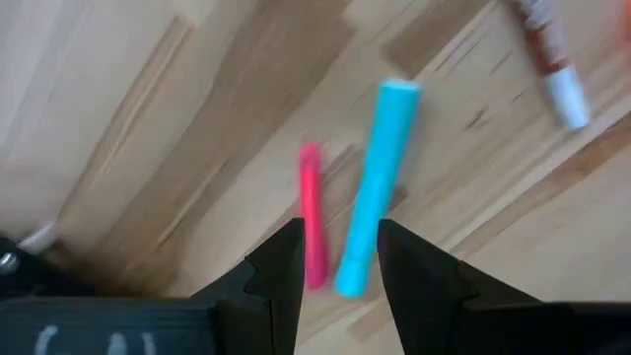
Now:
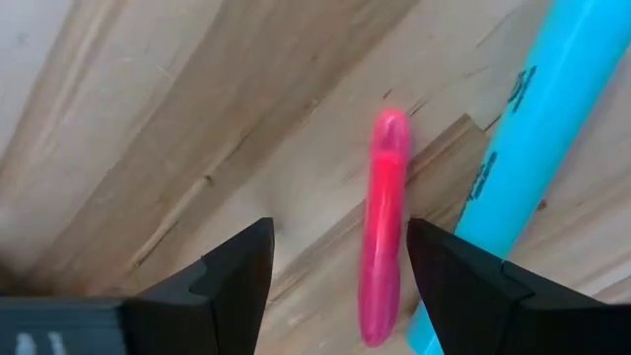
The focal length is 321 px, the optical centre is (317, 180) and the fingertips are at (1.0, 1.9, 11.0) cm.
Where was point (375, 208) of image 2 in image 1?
[306, 203]
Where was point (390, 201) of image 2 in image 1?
[315, 198]
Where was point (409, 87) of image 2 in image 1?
[317, 131]
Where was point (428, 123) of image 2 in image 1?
[331, 149]
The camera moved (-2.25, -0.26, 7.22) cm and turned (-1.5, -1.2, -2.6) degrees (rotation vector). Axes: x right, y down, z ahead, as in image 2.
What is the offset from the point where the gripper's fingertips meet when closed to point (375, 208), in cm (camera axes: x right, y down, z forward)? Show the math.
In image 1: (306, 203)
Lens distortion: small
Without the rotation = (306, 203) rotated by (1.5, 1.2, 2.6) degrees = (312, 194)
Disparity in x = 312 - 375 = -63 px
Pixels from centre = 312 - 317 = -5 px
Depth = (focal length · move right - pixels from centre · move ahead) / disparity = (321 · (-2.25) - (-5) · 7.22) / (-63) = (-722.25 - (-36.1)) / (-63) = -686.15 / (-63) = 10.9 cm
Right of the camera = (x - centre x) · depth / focal length = (375 - 317) · 10.9 / 321 = 2.0 cm
Down from the camera = (y - centre y) · depth / focal length = (208 - 180) · 10.9 / 321 = 1.0 cm
Offset = (right, down, depth) - fingertips = (2.0, 1.0, 10.9) - (1.0, 1.9, 11.0) = (1.0, -0.9, -0.1) cm
If I closed now, would that point be between the fingertips? yes
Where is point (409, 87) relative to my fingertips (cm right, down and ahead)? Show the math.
In image 1: (317, 131)
Lens distortion: small
Without the rotation = (317, 131) rotated by (1.5, 1.2, 2.6) degrees = (326, 123)
Disparity in x = 326 - 409 = -83 px
Pixels from centre = 326 - 317 = 9 px
Depth = (focal length · move right - pixels from centre · move ahead) / disparity = (321 · (-2.25) - 9 · 7.22) / (-83) = (-722.25 - 64.98) / (-83) = -787.23 / (-83) = 9.5 cm
Right of the camera = (x - centre x) · depth / focal length = (409 - 317) · 9.5 / 321 = 2.7 cm
Down from the camera = (y - centre y) · depth / focal length = (87 - 180) · 9.5 / 321 = -2.8 cm
Offset = (right, down, depth) - fingertips = (2.7, -2.8, 9.5) - (1.0, 1.9, 11.0) = (1.7, -4.7, -1.5) cm
If I closed now, would that point be between the fingertips? no
